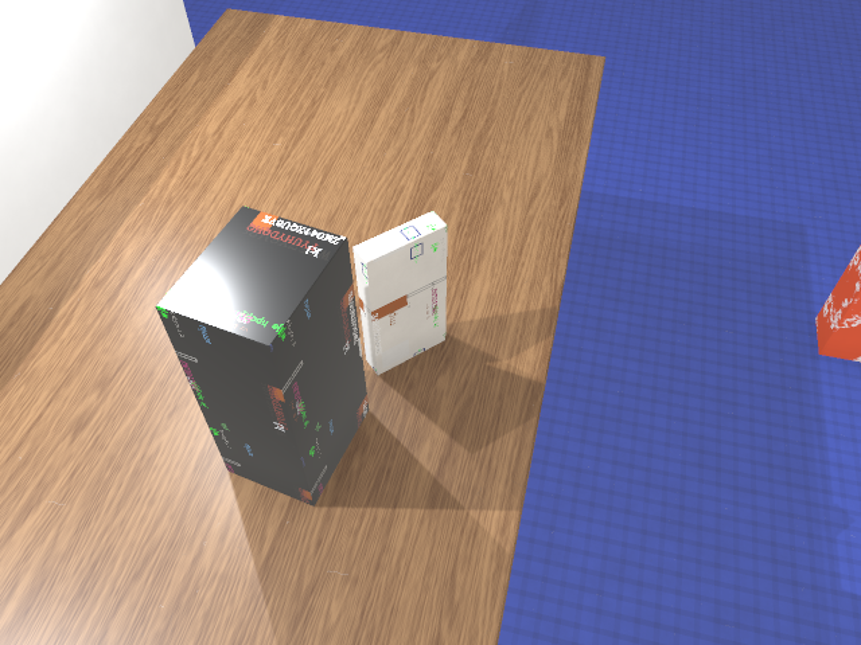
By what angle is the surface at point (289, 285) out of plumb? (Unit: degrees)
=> ~90 deg
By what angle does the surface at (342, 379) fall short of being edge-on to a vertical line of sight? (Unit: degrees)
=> ~0 deg
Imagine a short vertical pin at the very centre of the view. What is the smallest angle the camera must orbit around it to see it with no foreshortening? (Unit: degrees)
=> ~51 deg
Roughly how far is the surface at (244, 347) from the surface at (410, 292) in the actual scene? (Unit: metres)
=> ~0.240 m
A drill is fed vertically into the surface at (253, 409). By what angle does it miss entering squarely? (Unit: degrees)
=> ~90 deg
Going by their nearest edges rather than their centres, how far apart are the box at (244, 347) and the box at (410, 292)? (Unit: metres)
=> ~0.043 m
